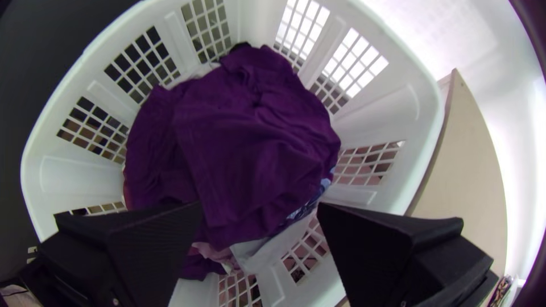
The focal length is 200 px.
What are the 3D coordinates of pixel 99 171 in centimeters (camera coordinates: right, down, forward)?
(-31.5, 2.9, 29.2)

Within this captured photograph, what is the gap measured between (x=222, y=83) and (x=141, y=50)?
15.0 cm

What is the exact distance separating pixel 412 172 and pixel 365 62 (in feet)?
0.633

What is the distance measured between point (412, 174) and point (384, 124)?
5.05 inches

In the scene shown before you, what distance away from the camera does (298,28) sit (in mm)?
296

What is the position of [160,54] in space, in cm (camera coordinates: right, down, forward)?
(-16.3, -17.0, 26.2)

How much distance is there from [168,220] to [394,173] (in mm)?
211

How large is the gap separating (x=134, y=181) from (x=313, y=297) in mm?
305

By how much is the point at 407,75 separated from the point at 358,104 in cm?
12.2

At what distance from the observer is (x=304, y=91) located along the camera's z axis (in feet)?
1.039

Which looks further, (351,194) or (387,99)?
(387,99)

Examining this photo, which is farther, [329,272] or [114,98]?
[114,98]

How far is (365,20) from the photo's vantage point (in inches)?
7.75

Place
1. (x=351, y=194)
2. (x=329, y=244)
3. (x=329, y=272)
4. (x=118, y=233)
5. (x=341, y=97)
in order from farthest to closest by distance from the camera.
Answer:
(x=341, y=97) > (x=351, y=194) > (x=329, y=272) > (x=329, y=244) > (x=118, y=233)

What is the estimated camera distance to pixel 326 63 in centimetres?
32.0

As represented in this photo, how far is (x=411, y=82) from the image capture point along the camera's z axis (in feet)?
0.681

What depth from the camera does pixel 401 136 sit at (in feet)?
0.676

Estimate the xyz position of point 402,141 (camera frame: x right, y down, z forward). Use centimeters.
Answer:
(18.7, -2.1, 20.5)

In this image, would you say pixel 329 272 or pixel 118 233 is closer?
pixel 118 233

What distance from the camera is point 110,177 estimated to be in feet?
1.047

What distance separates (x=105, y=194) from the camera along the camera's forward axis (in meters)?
0.294

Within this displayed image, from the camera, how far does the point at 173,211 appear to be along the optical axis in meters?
0.073

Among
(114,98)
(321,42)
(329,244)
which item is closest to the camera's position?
(329,244)
